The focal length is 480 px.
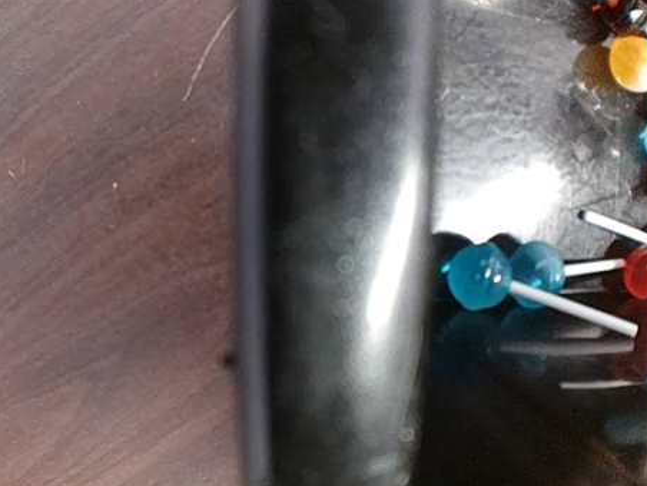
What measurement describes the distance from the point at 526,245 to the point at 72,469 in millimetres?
185

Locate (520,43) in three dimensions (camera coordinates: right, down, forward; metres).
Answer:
(0.063, -0.065, 0.139)

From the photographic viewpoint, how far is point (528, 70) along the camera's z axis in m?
0.139

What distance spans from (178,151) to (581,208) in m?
0.134

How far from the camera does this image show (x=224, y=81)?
0.153m

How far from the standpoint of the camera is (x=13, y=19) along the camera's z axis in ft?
0.491

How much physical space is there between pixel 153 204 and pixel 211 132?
3.1 cm

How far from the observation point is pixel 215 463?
0.159 metres

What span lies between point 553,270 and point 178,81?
5.26 inches

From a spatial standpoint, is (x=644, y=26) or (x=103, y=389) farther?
(x=103, y=389)

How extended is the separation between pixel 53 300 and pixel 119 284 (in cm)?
2.8

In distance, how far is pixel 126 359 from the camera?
15.7 cm

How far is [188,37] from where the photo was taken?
0.152m

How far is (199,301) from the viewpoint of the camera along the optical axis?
0.157 metres

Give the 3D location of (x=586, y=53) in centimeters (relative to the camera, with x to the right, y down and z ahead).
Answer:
(8.8, -6.5, 13.8)

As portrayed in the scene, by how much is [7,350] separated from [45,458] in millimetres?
46

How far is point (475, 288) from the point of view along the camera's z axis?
13.3cm

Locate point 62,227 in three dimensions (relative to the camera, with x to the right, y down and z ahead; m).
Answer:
(-0.093, -0.007, 0.154)

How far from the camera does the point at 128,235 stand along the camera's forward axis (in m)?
0.155
